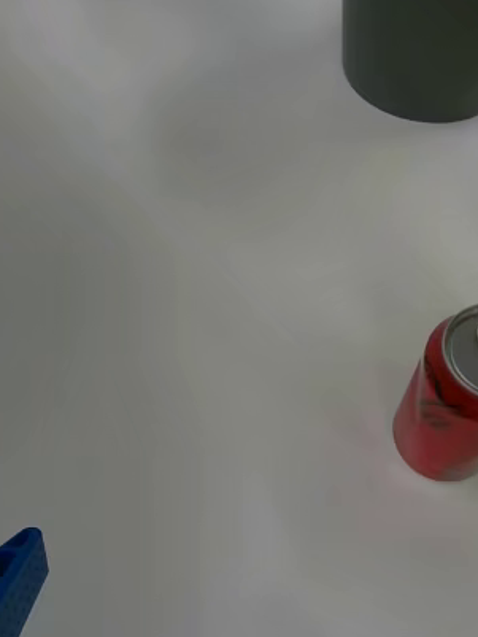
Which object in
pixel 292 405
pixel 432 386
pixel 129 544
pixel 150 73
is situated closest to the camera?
pixel 432 386

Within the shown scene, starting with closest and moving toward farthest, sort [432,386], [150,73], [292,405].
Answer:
[432,386] < [292,405] < [150,73]

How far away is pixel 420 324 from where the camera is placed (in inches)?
17.42

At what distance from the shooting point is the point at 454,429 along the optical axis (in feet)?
1.017

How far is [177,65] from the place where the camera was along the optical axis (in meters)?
0.595

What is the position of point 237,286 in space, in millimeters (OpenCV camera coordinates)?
(-1, -22, 459)

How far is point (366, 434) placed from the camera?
398 mm

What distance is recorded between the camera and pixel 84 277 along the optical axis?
18.27 inches

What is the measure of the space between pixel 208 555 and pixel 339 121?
38.5 centimetres

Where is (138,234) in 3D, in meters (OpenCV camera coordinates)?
(-0.075, -0.063, 0.486)

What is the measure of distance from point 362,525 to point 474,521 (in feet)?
0.227

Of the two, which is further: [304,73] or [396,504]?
[304,73]

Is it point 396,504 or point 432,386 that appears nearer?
point 432,386

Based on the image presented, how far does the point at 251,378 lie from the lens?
41.9cm

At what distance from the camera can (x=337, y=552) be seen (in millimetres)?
357

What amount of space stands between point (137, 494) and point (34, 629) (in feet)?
0.299

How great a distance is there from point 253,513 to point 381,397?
11.6 centimetres

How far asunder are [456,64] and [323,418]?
1.016 ft

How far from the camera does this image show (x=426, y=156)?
1.745ft

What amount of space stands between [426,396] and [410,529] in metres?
0.100

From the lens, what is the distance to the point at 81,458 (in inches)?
15.34

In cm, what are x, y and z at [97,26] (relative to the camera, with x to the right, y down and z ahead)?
(-13.5, -28.0, 62.4)

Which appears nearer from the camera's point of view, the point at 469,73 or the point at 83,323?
the point at 83,323
